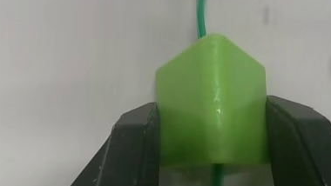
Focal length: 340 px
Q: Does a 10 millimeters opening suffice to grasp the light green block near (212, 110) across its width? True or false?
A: False
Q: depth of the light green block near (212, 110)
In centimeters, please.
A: Close to 8.0 centimeters.
